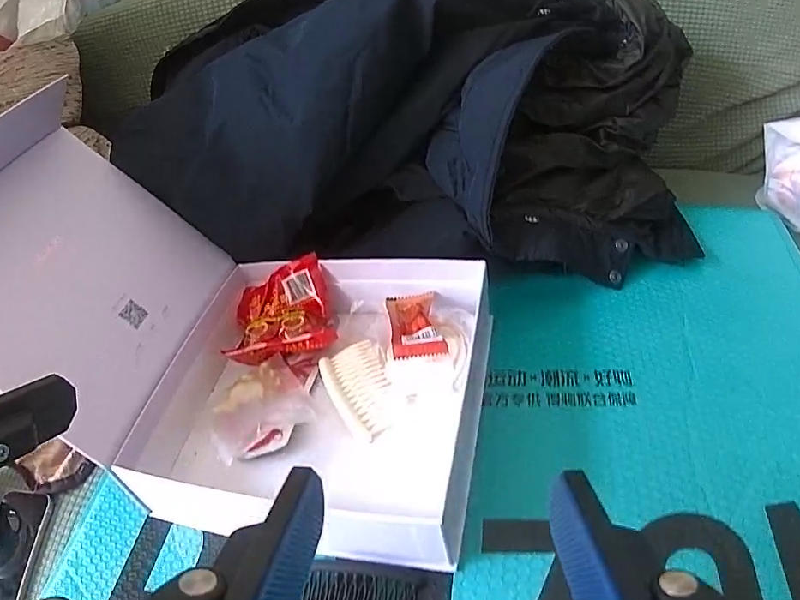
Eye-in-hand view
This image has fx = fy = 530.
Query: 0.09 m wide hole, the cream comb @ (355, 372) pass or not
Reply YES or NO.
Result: YES
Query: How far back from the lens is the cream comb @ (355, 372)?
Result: Approximately 15.4 in
